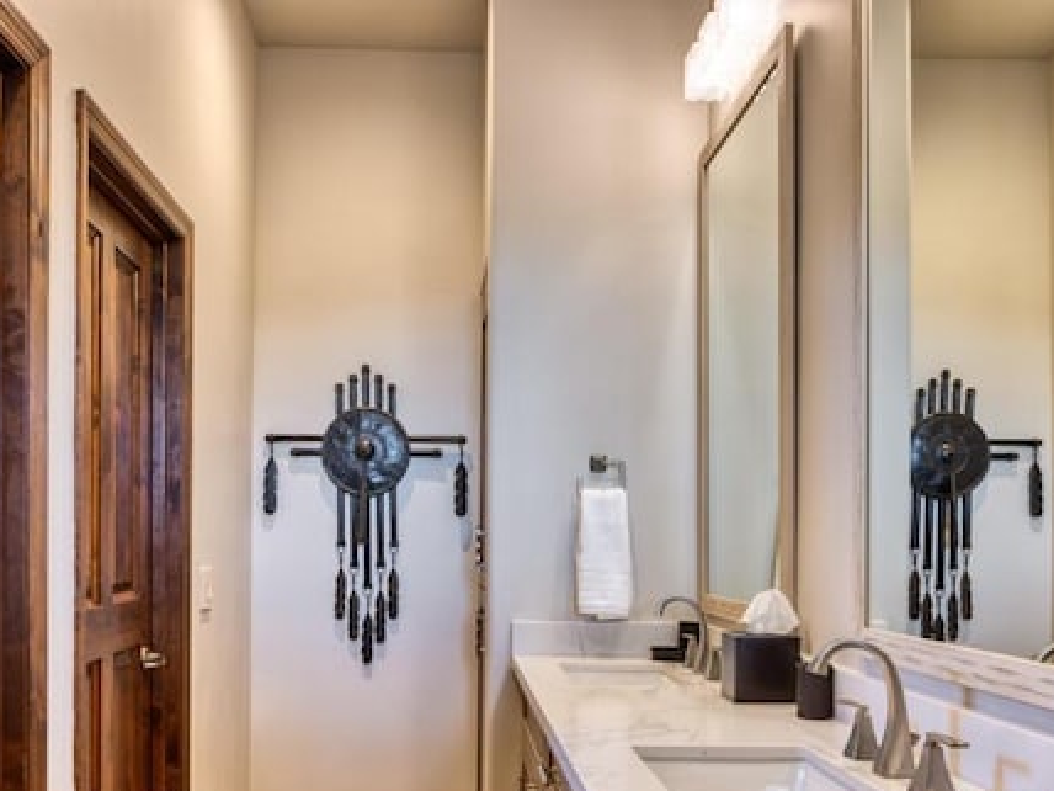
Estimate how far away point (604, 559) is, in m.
2.78
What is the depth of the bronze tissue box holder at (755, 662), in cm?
210.7
